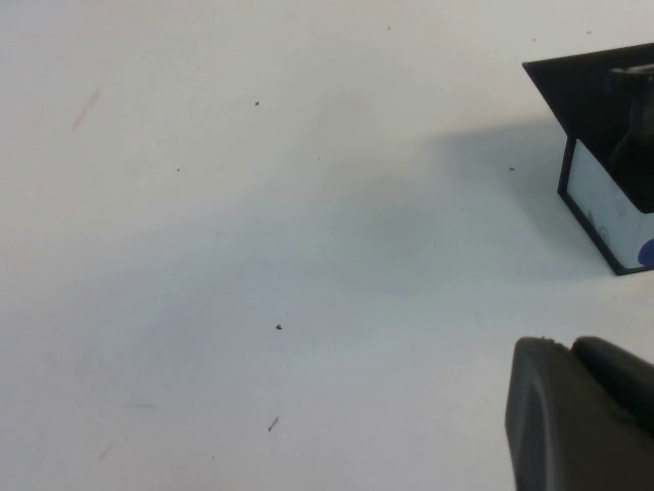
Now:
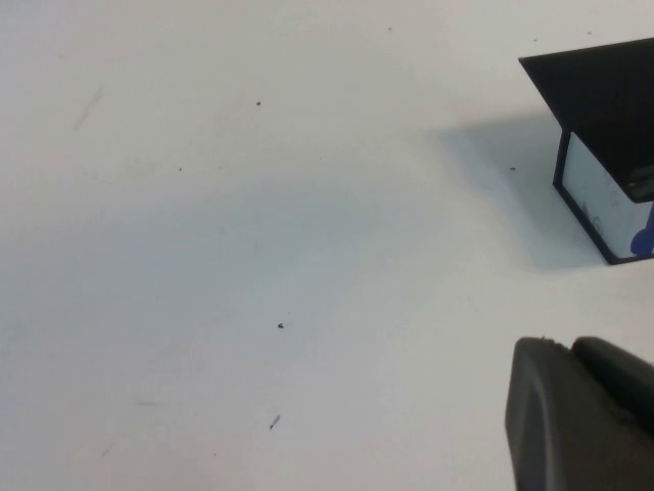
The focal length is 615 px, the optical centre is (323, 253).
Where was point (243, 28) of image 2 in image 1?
[243, 28]
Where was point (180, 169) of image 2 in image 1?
[177, 170]
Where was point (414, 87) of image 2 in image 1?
[416, 91]
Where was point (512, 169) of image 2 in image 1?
[514, 175]
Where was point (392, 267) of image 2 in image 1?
[393, 274]
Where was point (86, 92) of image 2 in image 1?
[82, 91]
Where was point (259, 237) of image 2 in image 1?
[257, 242]
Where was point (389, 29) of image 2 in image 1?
[391, 31]
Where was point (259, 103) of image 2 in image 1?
[257, 104]
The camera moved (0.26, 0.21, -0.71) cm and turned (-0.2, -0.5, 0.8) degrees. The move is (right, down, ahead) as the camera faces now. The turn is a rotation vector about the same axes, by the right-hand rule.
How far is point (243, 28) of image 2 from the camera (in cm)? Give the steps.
In image 1: (243, 28)
Lens distortion: small
Corrected for the turn = (243, 28) rotated by (0.2, 0.5, -0.8) degrees = (245, 27)
Parallax in x = 245 - 243 = 2 px, too small to triangulate
Depth ≈ 59.5 cm
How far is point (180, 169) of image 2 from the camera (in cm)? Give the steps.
In image 1: (177, 170)
Lens distortion: small
Corrected for the turn = (177, 170) rotated by (0.2, 0.5, -0.8) degrees = (181, 170)
Parallax in x = 181 - 180 = 1 px, too small to triangulate
Depth ≈ 43.9 cm
